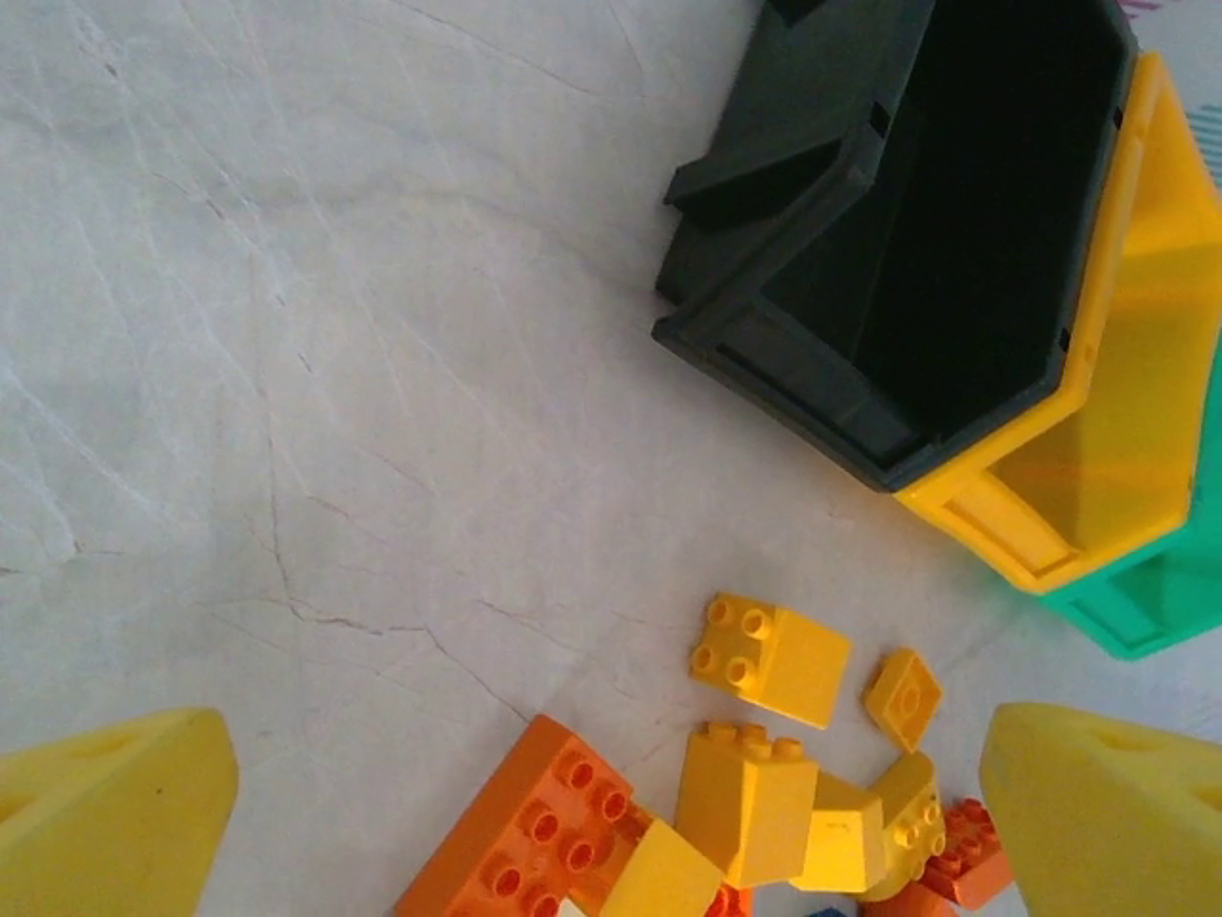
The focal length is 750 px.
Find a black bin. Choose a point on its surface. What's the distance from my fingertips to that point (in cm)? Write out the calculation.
Where the fingertips would meet: pixel (606, 744), depth ≈ 9.3 cm
Black bin: pixel (875, 258), depth ≈ 30.6 cm
Ahead = object depth - fingertip depth = 30.6 - 9.3 = 21.3 cm
Right of the fingertips ≈ 11.2 cm
Down from the fingertips ≈ -11.8 cm
Distance = √(ahead² + right² + down²) = √(21.3² + 11.2² + (-11.8)²) = 26.8 cm
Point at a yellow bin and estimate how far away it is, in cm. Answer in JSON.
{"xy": [1083, 478], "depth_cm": 33.1}
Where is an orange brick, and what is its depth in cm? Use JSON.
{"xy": [537, 830], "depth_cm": 20.2}
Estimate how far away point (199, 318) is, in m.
0.168
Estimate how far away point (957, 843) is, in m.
0.323
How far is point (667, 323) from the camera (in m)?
0.209
